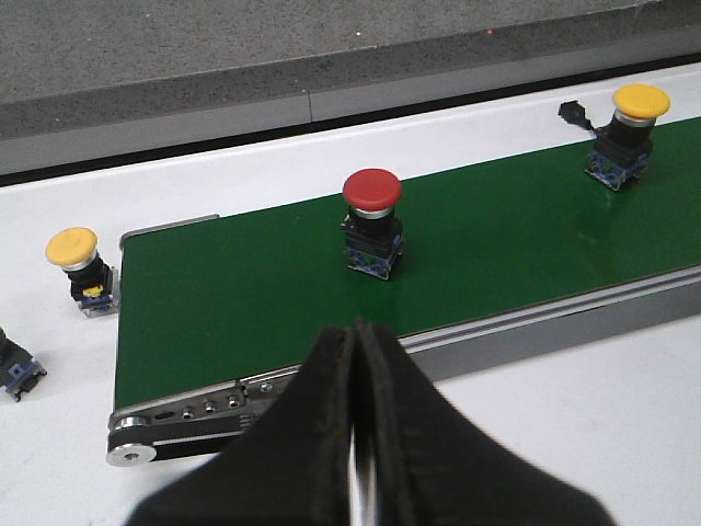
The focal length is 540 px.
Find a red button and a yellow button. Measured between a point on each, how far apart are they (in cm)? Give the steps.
Red button: pixel (374, 189), depth ≈ 34.2 cm
Yellow button: pixel (641, 101), depth ≈ 38.0 cm
Difference across the image ≈ 19.9 cm
Depth difference = 38.0 − 34.2 = 3.8 cm
Total distance = √(difference across the image² + depth difference²) = √(19.9² + 3.8²) = 20.3 cm
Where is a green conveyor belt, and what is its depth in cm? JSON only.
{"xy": [230, 298], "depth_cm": 38.4}
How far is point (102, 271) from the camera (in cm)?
44.4
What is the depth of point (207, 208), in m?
0.545
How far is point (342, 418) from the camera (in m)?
0.077
